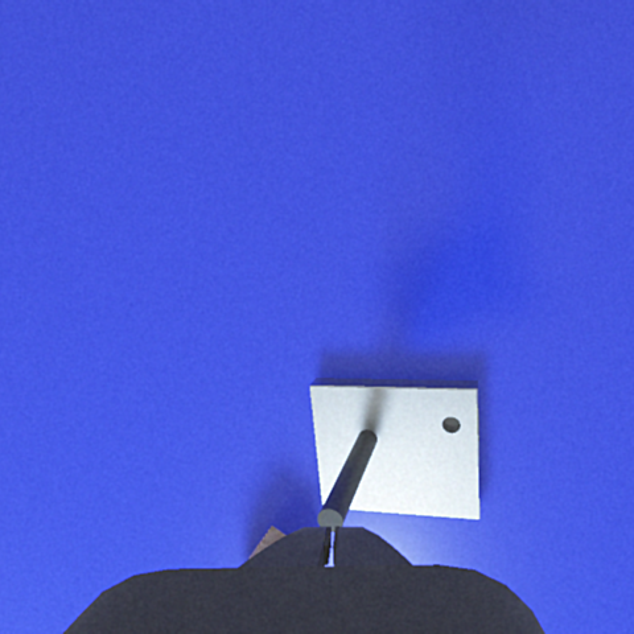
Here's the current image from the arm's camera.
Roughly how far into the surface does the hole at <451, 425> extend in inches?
0.3
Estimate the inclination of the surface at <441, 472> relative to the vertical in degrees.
90
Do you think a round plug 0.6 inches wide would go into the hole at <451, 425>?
No.
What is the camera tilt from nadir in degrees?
24
